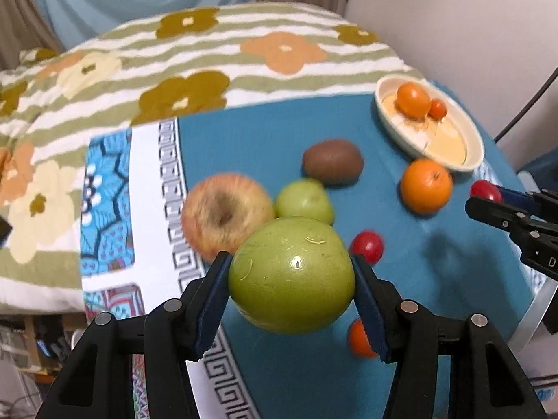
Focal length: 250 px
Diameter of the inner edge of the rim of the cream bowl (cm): 19.2cm
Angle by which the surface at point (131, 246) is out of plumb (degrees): 90 degrees
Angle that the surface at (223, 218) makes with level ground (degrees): 17 degrees
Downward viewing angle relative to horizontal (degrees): 62 degrees
